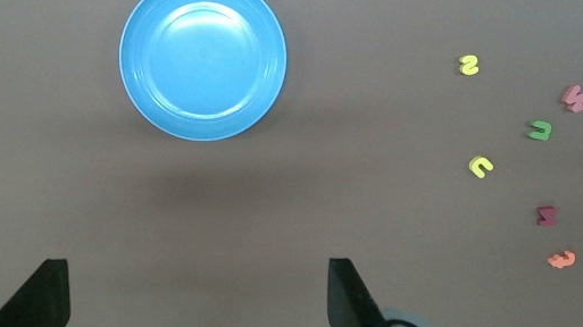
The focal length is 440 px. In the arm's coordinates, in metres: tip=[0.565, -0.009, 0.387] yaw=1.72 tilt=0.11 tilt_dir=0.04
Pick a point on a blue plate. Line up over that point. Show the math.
Blue plate: at (202, 42)
Going straight down, the gripper lands at: (222, 91)
Error right in the picture: about -0.023 m
Error up in the picture: about 0.060 m
Picture right, in the arm's axes = (cos(yaw), sin(yaw)) = (cos(1.72), sin(1.72)) = (-0.149, 0.989)
Picture up, in the arm's axes = (-sin(yaw), cos(yaw)) = (-0.989, -0.149)
Move = error right * picture right + error up * picture up = -0.023 * (-0.149, 0.989) + 0.060 * (-0.989, -0.149) = (-0.056, -0.032) m
New position = tip + move = (0.565, -0.009) + (-0.056, -0.032) = (0.509, -0.041) m
Distance to move = sqrt((-0.056)^2 + (-0.032)^2) = 0.064 m
Lined up before the move (within 0.02 m)? 0.064 >= 0.02, so no
